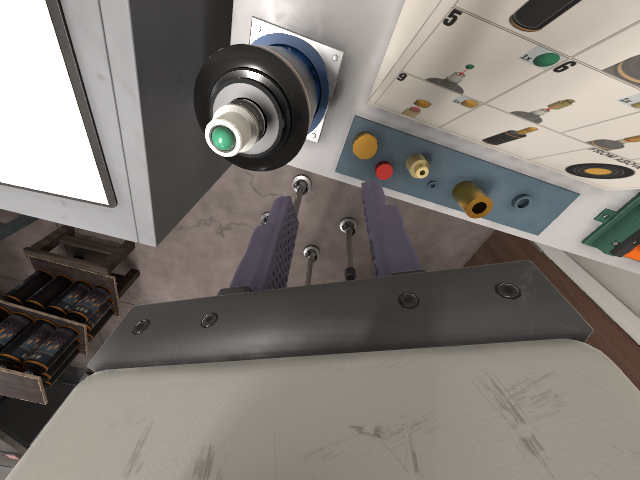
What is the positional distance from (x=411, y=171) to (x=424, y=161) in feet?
0.072

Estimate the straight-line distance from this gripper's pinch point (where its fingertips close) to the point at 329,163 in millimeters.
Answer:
284

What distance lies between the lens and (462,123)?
0.335 metres

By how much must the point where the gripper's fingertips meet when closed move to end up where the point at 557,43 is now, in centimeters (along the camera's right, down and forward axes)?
(16.6, -12.0, 3.2)

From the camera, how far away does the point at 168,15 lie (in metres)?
0.253

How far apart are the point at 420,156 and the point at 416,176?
0.030 metres

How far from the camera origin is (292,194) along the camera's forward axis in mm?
1294

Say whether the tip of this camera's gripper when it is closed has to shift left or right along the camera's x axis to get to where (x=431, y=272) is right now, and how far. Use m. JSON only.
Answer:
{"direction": "right", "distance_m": 0.023}

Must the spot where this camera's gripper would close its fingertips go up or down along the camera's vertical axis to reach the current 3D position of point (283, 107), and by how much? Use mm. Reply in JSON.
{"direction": "up", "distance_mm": 74}

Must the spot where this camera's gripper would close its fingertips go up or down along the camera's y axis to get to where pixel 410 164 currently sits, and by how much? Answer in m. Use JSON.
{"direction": "up", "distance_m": 0.092}

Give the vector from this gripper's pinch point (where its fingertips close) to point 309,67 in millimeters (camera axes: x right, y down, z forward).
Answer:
(-16, -161, 118)

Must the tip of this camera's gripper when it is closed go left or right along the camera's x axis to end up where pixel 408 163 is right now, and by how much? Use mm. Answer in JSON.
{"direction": "right", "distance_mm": 131}

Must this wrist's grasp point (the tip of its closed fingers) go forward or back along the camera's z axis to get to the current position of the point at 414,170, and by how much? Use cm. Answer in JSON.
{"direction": "forward", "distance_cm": 22.4}

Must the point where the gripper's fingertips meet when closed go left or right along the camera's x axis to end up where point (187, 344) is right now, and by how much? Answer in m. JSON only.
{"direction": "left", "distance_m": 0.037}

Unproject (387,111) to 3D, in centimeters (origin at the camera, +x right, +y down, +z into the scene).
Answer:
(9.7, -18.5, 36.6)

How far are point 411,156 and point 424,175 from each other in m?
0.043

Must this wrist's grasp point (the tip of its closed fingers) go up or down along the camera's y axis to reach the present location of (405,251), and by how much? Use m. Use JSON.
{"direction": "down", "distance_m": 0.026}

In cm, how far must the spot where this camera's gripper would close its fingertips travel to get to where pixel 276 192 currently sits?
118.4

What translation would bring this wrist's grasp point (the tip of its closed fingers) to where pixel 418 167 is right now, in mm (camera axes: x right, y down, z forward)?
(137, -83, 215)

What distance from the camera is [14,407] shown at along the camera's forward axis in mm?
2221
